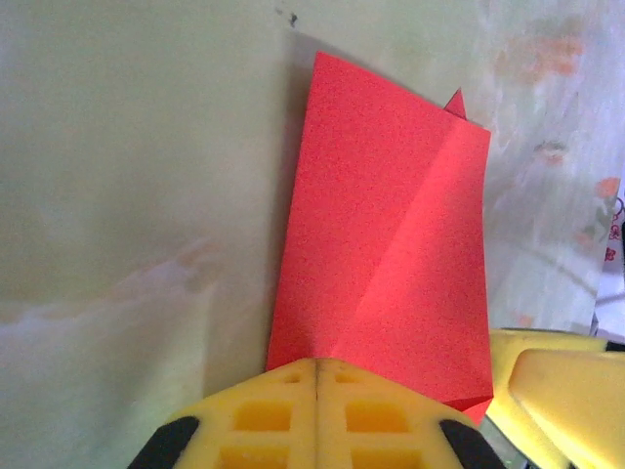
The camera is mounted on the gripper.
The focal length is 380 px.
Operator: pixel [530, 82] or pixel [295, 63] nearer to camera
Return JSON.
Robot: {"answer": "pixel [295, 63]"}
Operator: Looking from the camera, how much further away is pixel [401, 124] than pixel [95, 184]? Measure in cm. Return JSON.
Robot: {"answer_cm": 4.6}
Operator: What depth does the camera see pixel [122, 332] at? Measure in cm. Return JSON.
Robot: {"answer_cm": 6.1}
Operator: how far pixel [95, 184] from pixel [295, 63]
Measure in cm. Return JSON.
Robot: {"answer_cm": 4.4}
